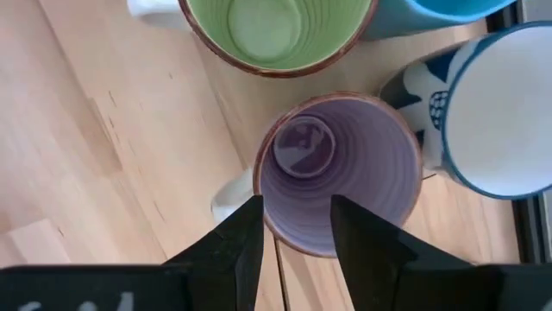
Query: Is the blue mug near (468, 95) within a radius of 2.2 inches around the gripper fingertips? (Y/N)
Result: N
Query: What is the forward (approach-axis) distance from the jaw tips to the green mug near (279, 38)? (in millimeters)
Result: 147 millimeters
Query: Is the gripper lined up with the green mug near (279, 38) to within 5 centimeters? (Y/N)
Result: N
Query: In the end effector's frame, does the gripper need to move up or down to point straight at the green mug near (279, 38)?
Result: up
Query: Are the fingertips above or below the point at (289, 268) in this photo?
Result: above
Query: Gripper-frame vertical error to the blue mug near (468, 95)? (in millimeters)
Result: up by 37 millimeters
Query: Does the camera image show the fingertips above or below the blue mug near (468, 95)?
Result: below
